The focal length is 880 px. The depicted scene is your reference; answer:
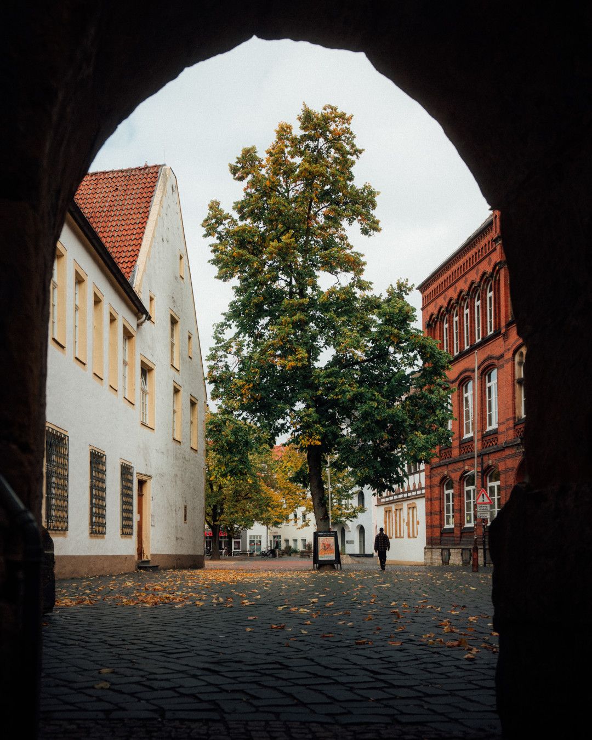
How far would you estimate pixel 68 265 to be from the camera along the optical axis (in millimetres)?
18188

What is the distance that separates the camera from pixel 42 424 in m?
3.72

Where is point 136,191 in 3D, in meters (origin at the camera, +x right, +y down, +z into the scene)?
(-5.14, -5.76, 28.27)

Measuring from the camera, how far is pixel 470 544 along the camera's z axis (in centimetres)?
3916

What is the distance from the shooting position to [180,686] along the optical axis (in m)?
5.54

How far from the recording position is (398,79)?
5180 millimetres

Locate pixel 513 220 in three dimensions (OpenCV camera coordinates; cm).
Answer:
(117, -80, 471)

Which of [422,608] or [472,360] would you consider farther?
[472,360]

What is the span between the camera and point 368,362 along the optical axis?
2989cm

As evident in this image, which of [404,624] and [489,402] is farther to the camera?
[489,402]

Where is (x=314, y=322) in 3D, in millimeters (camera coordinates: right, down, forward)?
(625, -1614, 29828)

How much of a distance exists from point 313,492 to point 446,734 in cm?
2490

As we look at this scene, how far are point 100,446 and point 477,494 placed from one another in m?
22.3

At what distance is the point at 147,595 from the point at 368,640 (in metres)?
6.81

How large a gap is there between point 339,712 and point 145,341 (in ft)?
70.6

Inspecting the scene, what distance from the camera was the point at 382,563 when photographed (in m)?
31.0

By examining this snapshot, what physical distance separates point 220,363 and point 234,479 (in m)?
4.26

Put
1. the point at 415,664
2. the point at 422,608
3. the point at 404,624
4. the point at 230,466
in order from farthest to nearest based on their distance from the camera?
the point at 230,466
the point at 422,608
the point at 404,624
the point at 415,664

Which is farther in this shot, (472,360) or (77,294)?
(472,360)

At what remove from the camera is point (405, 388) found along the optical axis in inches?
1162

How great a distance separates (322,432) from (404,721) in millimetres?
23776

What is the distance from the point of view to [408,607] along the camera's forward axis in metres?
12.1

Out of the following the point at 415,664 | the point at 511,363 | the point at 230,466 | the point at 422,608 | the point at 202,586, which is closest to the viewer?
the point at 415,664
